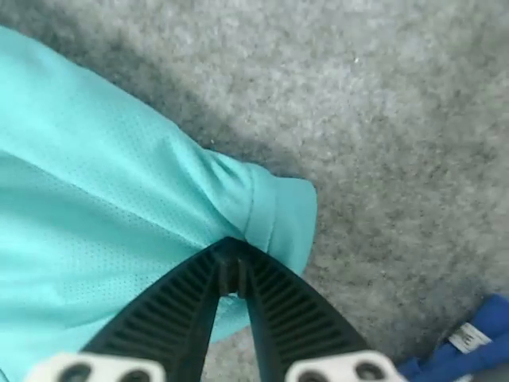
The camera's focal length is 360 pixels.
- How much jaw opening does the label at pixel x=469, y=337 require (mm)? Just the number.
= 10
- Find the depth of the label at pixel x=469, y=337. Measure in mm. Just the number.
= 134
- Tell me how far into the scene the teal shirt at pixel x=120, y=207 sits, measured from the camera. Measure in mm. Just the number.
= 115
